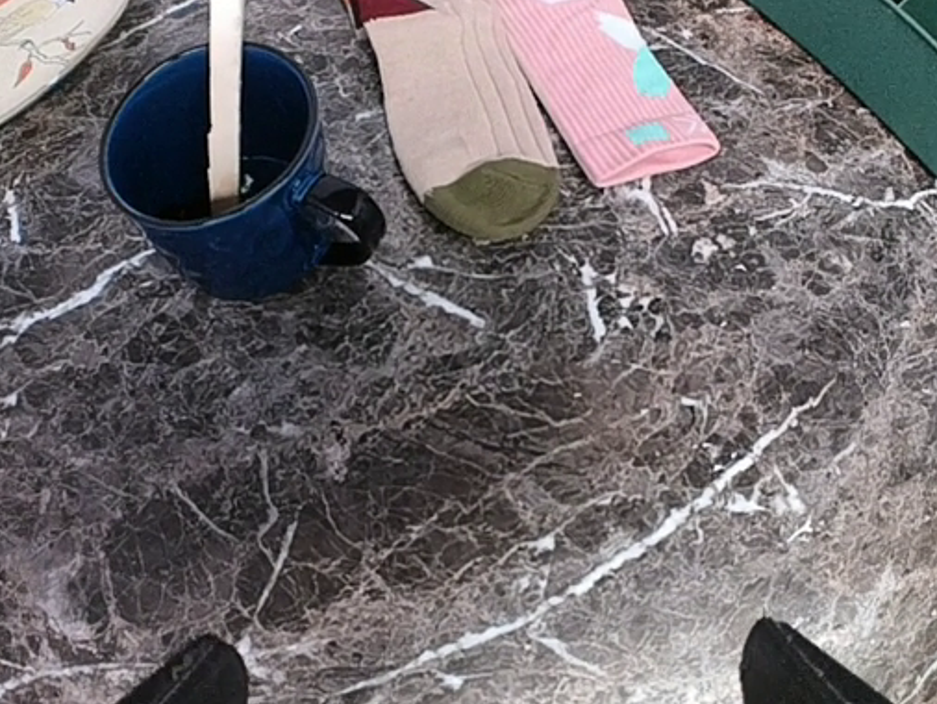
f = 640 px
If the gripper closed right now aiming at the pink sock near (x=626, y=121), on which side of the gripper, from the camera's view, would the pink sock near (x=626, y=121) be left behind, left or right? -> right
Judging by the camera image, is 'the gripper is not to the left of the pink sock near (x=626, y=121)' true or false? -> false
